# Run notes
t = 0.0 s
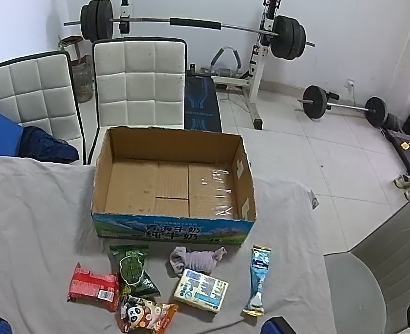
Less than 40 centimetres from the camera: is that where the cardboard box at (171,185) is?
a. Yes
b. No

b

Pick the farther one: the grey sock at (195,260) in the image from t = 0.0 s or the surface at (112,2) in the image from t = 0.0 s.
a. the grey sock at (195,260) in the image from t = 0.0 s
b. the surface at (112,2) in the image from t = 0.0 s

b

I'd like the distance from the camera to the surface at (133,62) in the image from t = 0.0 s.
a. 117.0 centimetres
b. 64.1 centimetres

a

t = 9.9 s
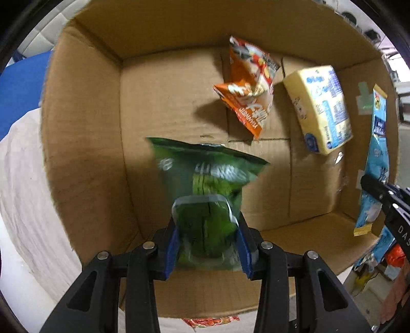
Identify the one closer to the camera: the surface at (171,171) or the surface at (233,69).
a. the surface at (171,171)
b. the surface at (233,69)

a

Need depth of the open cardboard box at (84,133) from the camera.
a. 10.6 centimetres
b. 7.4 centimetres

a

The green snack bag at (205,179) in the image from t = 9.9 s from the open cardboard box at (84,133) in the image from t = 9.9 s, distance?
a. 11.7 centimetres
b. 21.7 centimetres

a

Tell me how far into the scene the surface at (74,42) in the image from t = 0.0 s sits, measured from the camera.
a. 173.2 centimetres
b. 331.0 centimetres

a

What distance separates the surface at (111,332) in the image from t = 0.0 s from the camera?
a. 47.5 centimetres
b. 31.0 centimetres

a

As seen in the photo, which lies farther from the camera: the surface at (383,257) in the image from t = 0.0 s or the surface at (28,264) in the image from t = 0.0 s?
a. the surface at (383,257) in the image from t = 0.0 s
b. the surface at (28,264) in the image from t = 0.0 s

a

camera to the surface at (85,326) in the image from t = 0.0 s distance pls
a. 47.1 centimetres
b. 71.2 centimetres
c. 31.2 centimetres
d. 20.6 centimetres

a

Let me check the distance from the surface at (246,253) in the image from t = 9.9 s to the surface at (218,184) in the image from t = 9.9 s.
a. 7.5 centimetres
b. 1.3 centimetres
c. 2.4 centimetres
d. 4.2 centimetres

d

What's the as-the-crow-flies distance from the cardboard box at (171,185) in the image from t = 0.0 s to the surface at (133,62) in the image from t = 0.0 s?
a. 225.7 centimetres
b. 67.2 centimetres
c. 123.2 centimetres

b

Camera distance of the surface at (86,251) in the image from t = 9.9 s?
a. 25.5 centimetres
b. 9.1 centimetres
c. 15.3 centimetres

b

